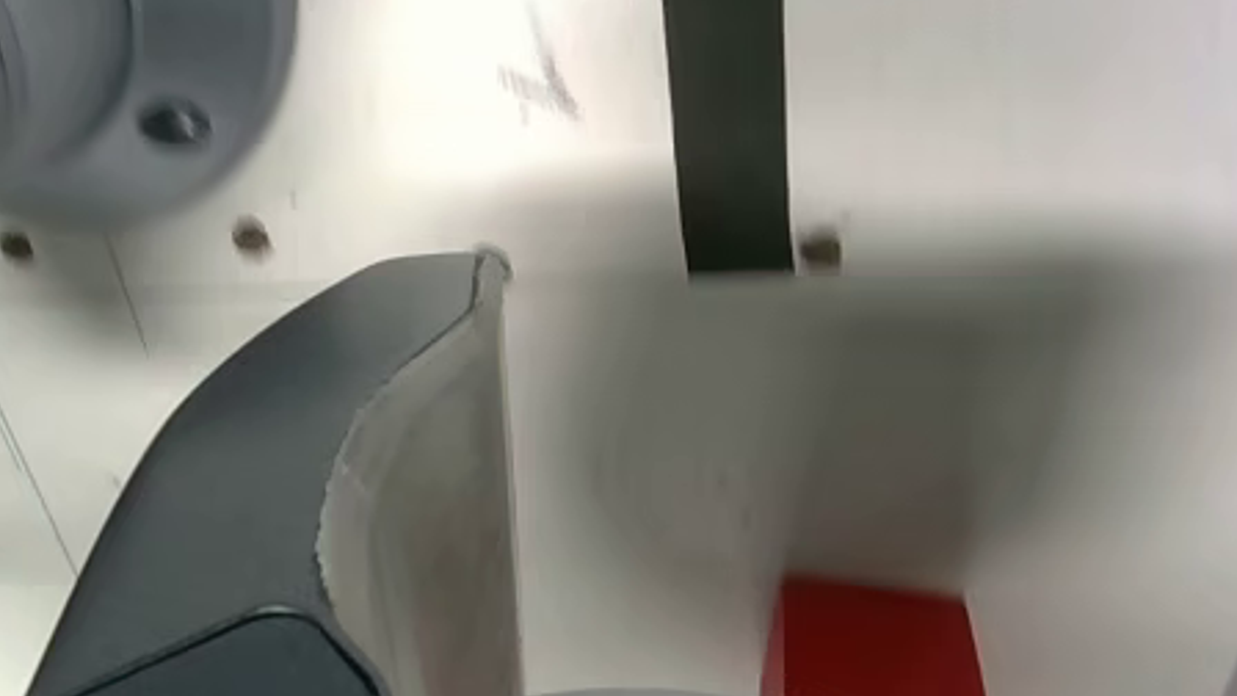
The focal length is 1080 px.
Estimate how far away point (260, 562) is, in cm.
8.0
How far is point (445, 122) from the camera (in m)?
0.204
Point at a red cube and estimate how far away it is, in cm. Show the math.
Pixel: (882, 658)
Endpoints: (768, 647), (981, 678)
Apparent size = √((981 − 768)² + (678 − 647)²) = 215 px
Real size ≈ 4.3 cm
Depth = focal length × real size / apparent size = 1080 × 4.3 / 215 = 21.6 cm
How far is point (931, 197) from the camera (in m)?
0.192
